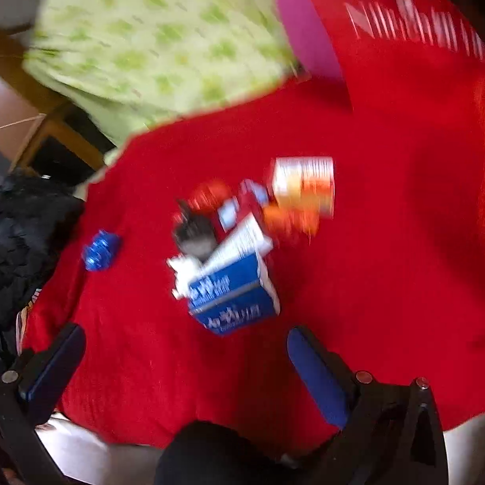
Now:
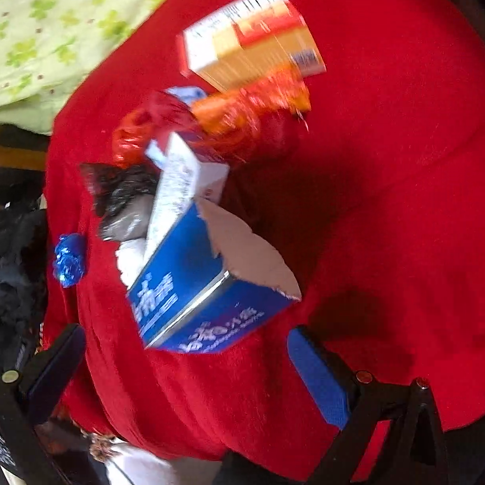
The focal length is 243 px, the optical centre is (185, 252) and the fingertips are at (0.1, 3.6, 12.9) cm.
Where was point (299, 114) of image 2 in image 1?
[309, 236]
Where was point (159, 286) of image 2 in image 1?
[217, 280]
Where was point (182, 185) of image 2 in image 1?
[248, 243]
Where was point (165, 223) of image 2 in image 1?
[231, 255]
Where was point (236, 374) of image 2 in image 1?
[230, 352]
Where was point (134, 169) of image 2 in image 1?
[202, 216]
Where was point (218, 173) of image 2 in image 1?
[267, 246]
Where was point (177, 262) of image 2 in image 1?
[238, 274]
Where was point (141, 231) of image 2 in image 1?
[203, 255]
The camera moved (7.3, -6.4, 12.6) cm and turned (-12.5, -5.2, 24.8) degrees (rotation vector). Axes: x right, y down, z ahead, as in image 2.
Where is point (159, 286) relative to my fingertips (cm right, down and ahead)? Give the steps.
Match in image 1: (217, 280)
Lens distortion: small
With the camera's turn undone = (217, 280) rotated by (12.5, 5.2, -24.8) degrees = (237, 207)
Parallax in y = 207 - 286 = -79 px
Pixels from centre = 207 - 252 = -45 px
Depth = (focal length * move down - pixels from centre * move ahead) / parallax = (243 * (-6.4) - (-45) * 12.6) / (-79) = (-1555.2 - (-567)) / (-79) = -988.2 / (-79) = 12.5 cm
Right of the camera = (x - centre x) * depth / focal length = (159 - 185) * 12.5 / 243 = -1.3 cm
Down from the camera = (y - centre y) * depth / focal length = (286 - 252) * 12.5 / 243 = 1.7 cm
From the fingertips = (right, down, depth) - fingertips = (-1.3, 1.7, 12.5) - (0.1, 3.6, 12.9) = (-1.4, -1.9, -0.4) cm
Is that point where the fingertips would close? no
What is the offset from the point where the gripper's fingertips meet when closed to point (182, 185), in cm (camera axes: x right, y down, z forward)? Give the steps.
Match in image 1: (248, 243)
Lens distortion: small
With the camera's turn undone = (248, 243) rotated by (12.5, 5.2, -24.8) degrees = (253, 156)
Parallax in x = 253 - 182 = 71 px
Pixels from centre = 253 - 185 = 68 px
Depth = (focal length * move right - pixels from centre * move ahead) / parallax = (243 * 7.3 - 68 * 12.6) / 71 = (1773.9 - 856.8) / 71 = 917.1 / 71 = 12.9 cm
Right of the camera = (x - centre x) * depth / focal length = (182 - 185) * 12.9 / 243 = -0.2 cm
Down from the camera = (y - centre y) * depth / focal length = (185 - 252) * 12.9 / 243 = -3.6 cm
From the fingertips = (right, down, depth) - fingertips = (-0.2, -3.6, 12.9) - (0.1, 3.6, 12.9) = (-0.3, -7.2, 0.0) cm
Is that point where the fingertips would close? no
